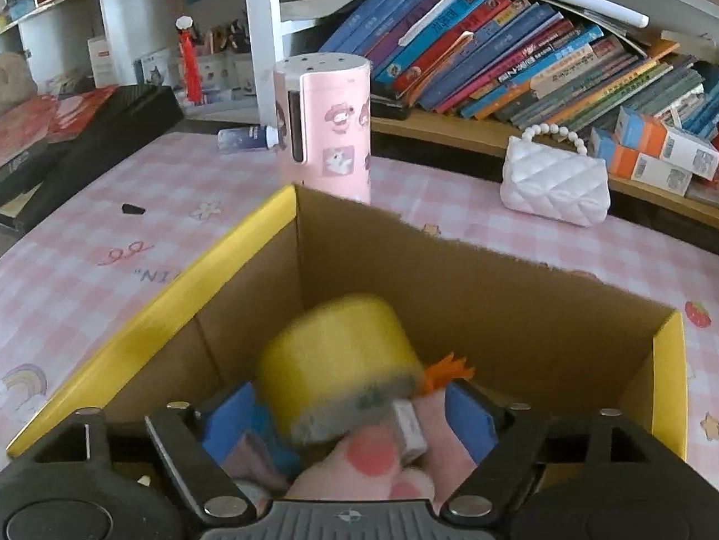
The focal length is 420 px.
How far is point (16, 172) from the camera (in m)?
0.47
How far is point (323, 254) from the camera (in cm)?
26.9
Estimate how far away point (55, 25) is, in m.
0.74
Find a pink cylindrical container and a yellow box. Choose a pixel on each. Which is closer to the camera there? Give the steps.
Pink cylindrical container: at (323, 94), depth ≈ 29.8 cm
Yellow box: at (564, 343), depth ≈ 21.3 cm
Comparison: 21.3 < 29.8
Closer: yellow box
